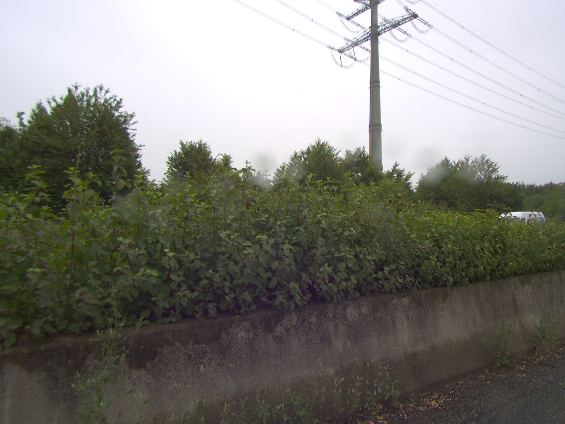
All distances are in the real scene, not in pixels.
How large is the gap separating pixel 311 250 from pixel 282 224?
391 millimetres

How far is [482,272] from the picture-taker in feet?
12.8

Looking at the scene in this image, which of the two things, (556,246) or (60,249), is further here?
(556,246)

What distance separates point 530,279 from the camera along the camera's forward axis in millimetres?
4407

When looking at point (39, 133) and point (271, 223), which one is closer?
point (271, 223)

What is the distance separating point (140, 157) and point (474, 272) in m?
29.9

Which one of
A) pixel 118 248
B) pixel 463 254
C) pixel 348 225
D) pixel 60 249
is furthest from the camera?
pixel 463 254

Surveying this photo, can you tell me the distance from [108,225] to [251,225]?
3.58 feet

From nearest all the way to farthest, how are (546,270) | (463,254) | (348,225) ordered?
(348,225) < (463,254) < (546,270)

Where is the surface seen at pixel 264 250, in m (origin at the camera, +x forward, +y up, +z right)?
(2.88, -0.31, -0.15)

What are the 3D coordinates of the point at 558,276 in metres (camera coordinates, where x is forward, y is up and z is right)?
(4.83, -0.85, 3.78)

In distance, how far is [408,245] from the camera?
3077 millimetres

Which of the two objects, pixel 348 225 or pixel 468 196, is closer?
pixel 348 225

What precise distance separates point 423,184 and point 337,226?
49.6m

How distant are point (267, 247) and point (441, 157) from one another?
56645mm

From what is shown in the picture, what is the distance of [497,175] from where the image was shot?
41034 millimetres

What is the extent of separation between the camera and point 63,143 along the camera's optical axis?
75.5ft

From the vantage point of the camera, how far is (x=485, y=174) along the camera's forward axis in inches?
1571

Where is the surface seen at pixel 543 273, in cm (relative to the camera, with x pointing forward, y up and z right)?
(462, -77, 342)

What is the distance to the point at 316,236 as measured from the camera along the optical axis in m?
3.16

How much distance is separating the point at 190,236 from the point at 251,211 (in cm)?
84

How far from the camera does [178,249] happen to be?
2.66m

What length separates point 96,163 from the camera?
25.2 m
